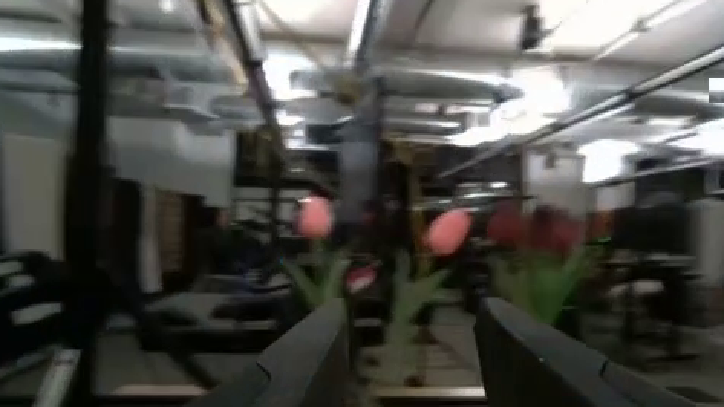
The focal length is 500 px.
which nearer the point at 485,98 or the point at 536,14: The point at 536,14
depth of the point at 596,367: 7 cm
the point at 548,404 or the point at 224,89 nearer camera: The point at 548,404
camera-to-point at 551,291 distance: 49 cm
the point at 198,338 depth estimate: 108 cm
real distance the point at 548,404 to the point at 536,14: 452 cm
